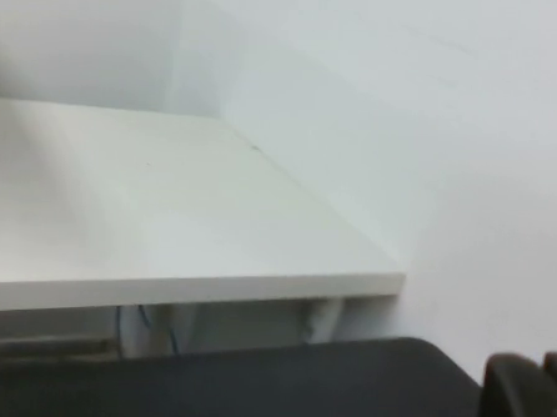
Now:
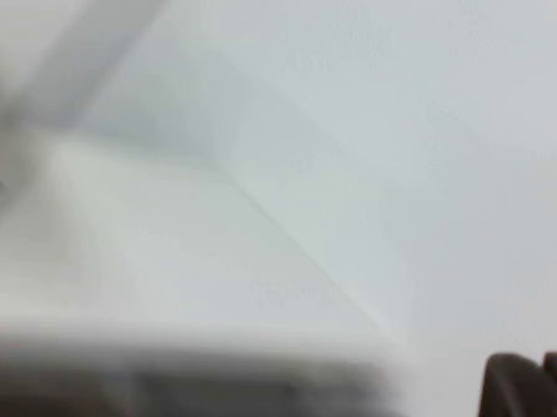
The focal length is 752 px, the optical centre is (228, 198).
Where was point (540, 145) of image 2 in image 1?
[530, 46]
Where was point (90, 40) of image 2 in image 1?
out of view
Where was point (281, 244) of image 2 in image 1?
[278, 178]
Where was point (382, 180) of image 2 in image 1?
[374, 102]
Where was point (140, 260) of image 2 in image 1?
[137, 207]
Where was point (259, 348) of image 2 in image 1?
[264, 282]
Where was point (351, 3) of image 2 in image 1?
out of view
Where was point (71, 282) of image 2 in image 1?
[70, 235]
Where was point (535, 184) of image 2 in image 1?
[528, 86]
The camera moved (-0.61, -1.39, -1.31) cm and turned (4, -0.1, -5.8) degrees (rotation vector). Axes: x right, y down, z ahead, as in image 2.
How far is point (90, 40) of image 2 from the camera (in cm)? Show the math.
In image 1: out of view, so can't triangulate
Depth by eye ≈ 156.1 cm
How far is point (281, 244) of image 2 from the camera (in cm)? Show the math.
In image 1: (278, 178)
Lens distortion: small
Without the rotation = (278, 178) rotated by (-4, 0.1, 5.8) degrees = (278, 236)
Disparity in y = 236 - 244 = -8 px, too small to triangulate
Depth by eye ≈ 123.8 cm
